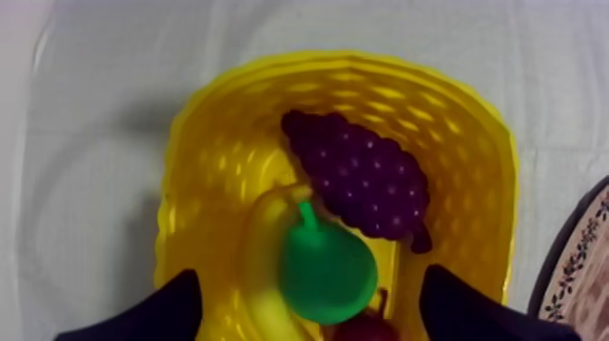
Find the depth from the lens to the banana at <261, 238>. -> 25.2cm.
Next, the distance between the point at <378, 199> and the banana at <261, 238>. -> 8.8cm.
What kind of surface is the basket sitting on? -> It's sitting on a white surface that looks like a tablecloth.
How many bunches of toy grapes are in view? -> There is one bunch of toy grapes.
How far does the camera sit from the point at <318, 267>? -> 23.8cm.
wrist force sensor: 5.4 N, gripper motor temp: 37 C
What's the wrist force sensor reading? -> The wrist force sensor reads 5.4 N.
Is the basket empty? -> No, it has toy fruit in it.
